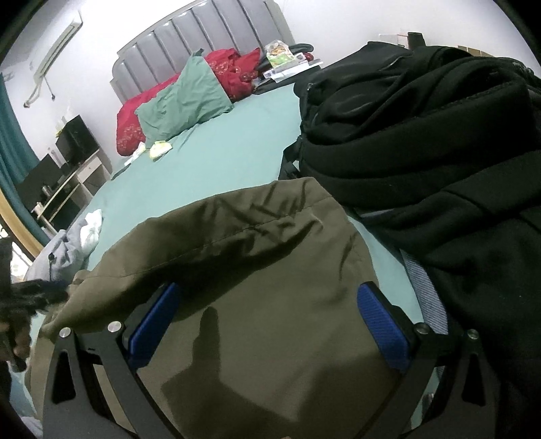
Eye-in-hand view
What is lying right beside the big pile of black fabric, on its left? An olive-brown piece of cloth
Depth of pixel (213,157) from the viewer? [mm] The depth is 432 millimeters.
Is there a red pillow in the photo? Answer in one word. Yes
Which object, pixel (208,117) or pixel (203,131), has more distance to the camera? Probably pixel (208,117).
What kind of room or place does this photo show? It shows a bedroom with a bed that has a padded grey headboard.
I'm trying to figure out if pixel (259,324) or the olive garment at (257,270) is closer to the camera. Which? Pixel (259,324) is in front.
